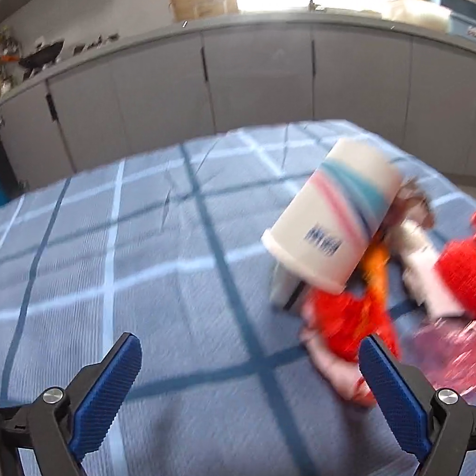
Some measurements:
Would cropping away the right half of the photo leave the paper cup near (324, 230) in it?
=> no
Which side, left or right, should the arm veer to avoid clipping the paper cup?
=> left
